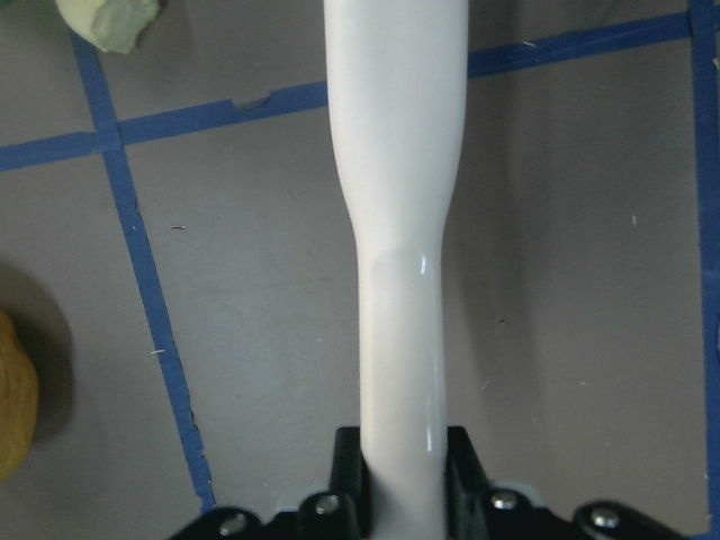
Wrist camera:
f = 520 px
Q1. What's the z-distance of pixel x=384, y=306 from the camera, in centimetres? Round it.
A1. The camera is 14 cm from pixel x=384, y=306.

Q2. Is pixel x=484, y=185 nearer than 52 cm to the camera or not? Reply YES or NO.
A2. YES.

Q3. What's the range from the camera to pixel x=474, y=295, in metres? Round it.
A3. 0.23 m.

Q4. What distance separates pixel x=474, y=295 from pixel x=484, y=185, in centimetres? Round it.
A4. approx 5 cm

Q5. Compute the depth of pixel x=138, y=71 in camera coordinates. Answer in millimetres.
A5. Pixel x=138, y=71 sits about 209 mm away.

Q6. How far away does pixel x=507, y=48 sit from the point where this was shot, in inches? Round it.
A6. Somewhere near 8 in.

